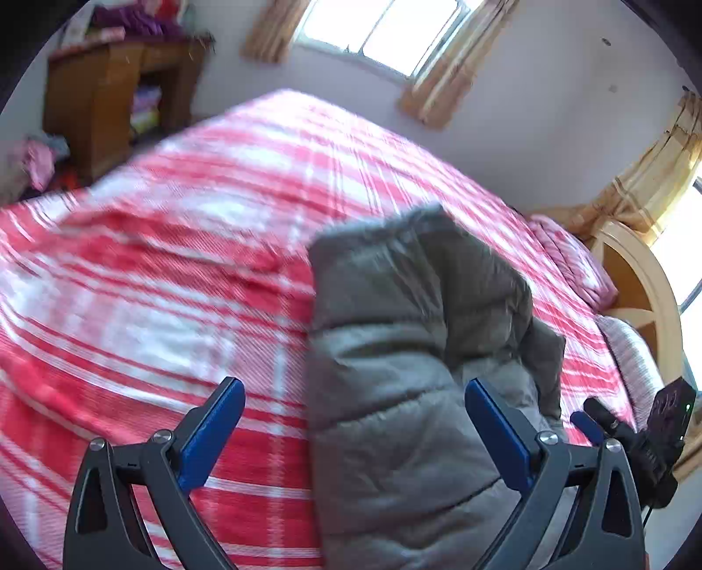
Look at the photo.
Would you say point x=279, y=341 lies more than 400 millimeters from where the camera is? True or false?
false
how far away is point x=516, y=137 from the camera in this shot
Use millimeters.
1755 millimeters
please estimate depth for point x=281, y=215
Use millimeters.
319 millimeters
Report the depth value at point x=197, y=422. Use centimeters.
7.6 centimeters
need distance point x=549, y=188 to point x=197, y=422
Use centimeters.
262.5 centimeters
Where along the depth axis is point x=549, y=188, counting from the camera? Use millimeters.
1734 millimeters
